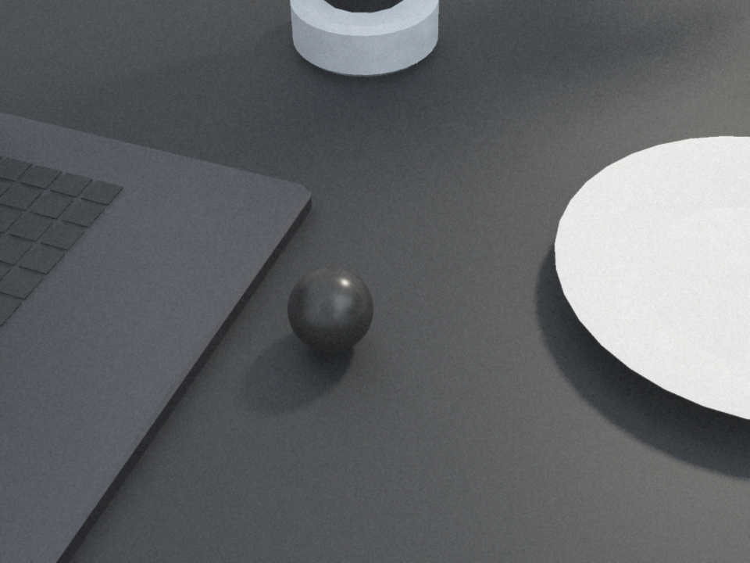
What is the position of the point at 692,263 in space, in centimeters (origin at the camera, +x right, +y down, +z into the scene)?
(15.8, -0.9, 61.1)

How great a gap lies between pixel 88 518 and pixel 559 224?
269 millimetres

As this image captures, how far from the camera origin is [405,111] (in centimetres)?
71.9

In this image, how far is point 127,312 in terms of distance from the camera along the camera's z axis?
22.88 inches

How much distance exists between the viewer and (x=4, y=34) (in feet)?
2.59

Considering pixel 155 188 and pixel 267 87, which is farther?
pixel 267 87

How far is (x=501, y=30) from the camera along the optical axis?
2.569 ft

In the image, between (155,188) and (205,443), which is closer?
(205,443)

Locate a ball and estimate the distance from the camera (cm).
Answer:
(330, 309), 54.9 cm

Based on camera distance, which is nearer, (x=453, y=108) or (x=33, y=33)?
(x=453, y=108)

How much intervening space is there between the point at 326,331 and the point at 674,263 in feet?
0.60

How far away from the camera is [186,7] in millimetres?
811

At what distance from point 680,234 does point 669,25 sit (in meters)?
0.21

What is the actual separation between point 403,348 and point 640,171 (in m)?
0.17

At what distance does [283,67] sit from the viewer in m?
0.76

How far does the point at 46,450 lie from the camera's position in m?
0.52

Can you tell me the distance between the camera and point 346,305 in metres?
0.55

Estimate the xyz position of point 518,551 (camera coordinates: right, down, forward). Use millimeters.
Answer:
(57, 108, 493)
